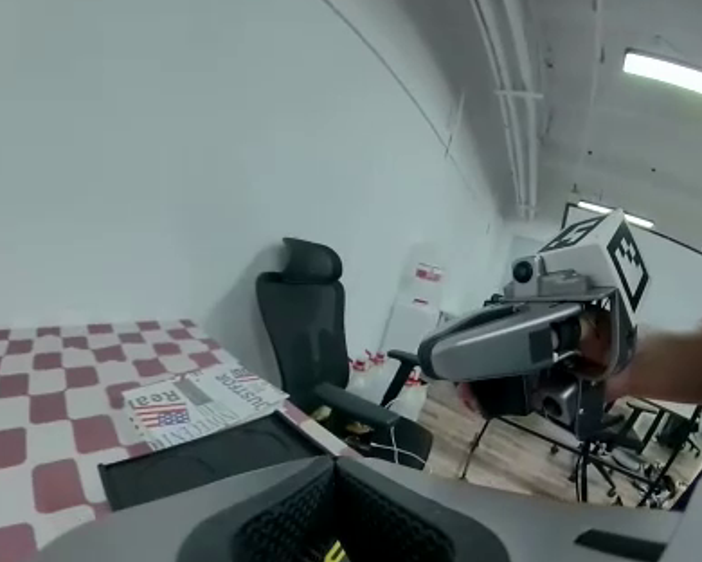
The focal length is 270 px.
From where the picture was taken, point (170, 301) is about 29.6 inches away.
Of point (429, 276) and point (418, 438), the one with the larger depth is point (429, 276).
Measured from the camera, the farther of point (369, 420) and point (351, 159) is point (351, 159).
